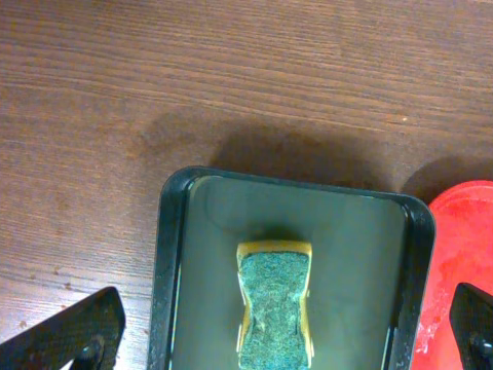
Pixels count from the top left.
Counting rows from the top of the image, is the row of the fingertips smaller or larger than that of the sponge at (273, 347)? Smaller
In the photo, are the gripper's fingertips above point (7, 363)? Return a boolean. True
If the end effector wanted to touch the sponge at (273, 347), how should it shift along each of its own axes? Left 1.1 cm, down 14.2 cm, forward 9.6 cm
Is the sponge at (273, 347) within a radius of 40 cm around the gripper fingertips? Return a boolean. True
